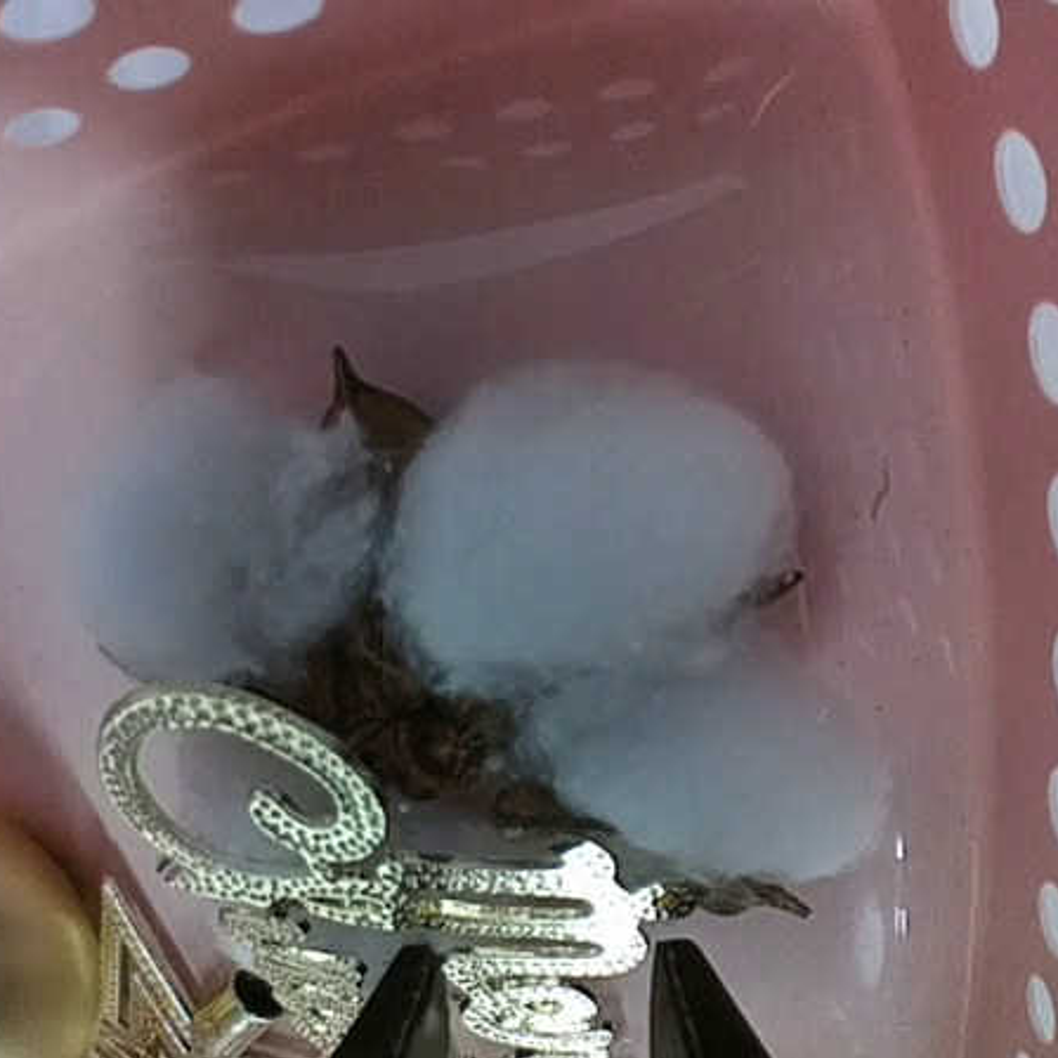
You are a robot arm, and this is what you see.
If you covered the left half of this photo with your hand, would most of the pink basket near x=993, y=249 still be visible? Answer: yes
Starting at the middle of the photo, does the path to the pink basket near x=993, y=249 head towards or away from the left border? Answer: away from
